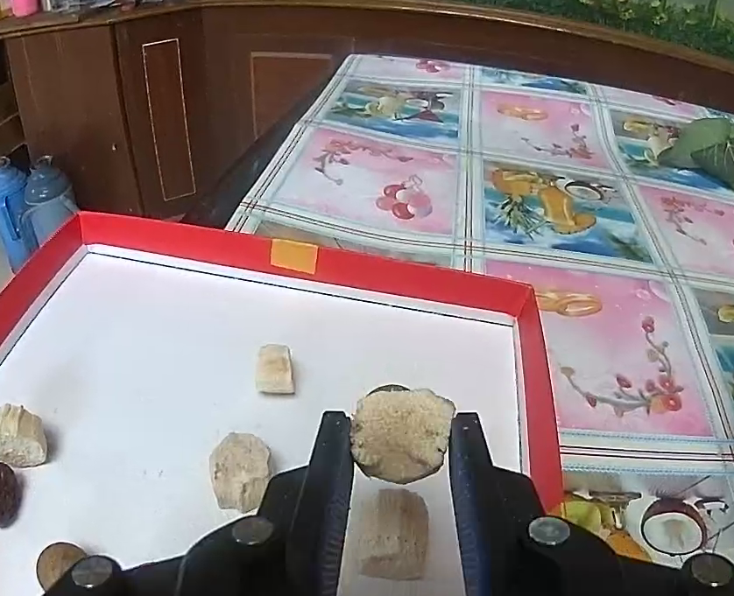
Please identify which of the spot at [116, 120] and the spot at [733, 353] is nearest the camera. the spot at [733, 353]
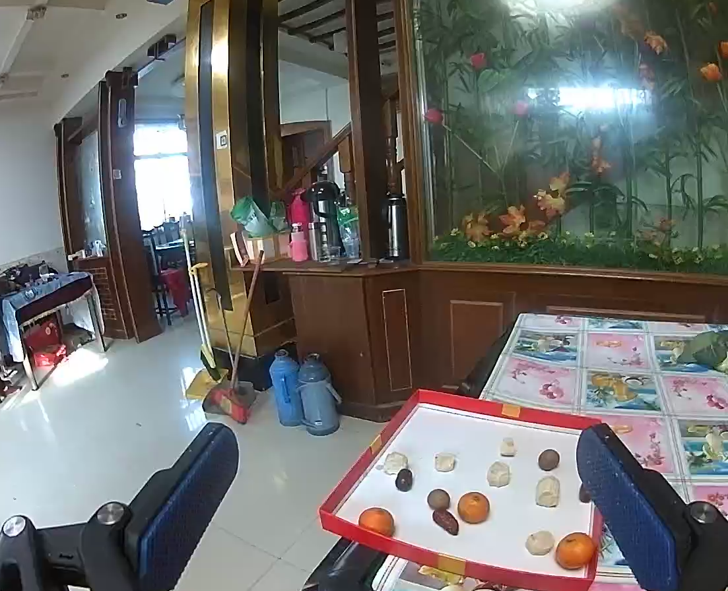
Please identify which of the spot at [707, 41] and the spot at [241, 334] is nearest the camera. the spot at [707, 41]
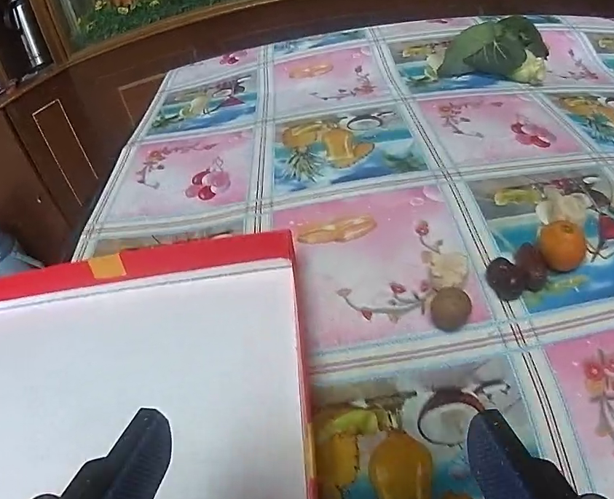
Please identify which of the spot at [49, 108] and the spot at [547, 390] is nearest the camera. the spot at [547, 390]
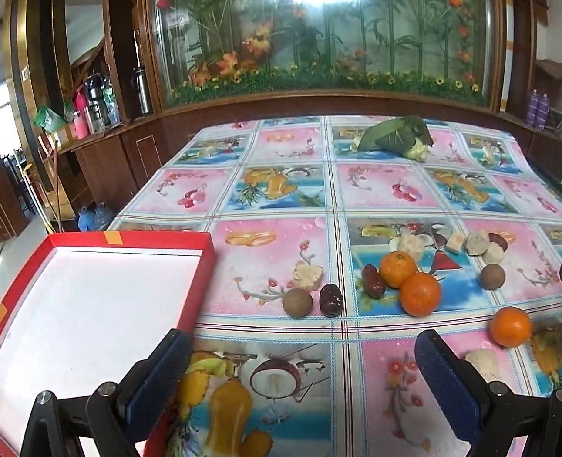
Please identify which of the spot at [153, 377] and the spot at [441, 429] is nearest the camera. the spot at [153, 377]
